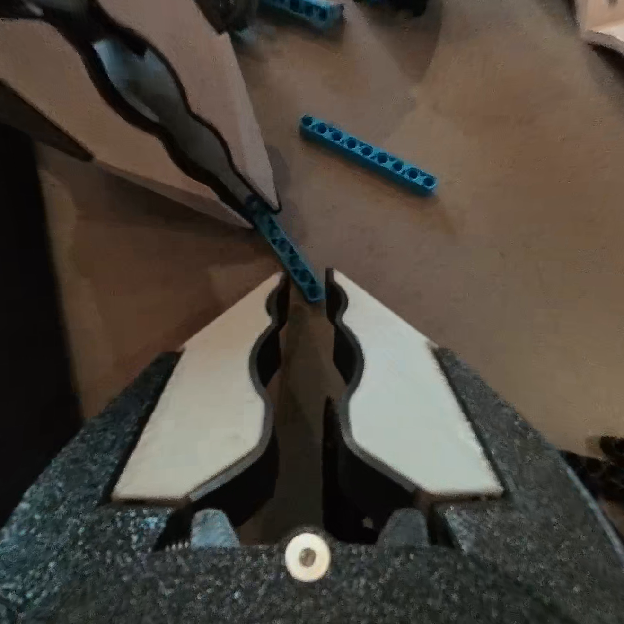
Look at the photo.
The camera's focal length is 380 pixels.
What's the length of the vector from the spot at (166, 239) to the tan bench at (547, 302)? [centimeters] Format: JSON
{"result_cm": 17.4}

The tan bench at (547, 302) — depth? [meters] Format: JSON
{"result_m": 0.171}

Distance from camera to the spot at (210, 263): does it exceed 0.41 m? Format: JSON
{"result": false}

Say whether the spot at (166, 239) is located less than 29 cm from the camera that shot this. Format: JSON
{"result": true}

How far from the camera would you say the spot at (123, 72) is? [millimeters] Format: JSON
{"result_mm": 193}

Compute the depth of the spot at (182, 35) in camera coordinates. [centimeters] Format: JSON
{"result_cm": 12.1}

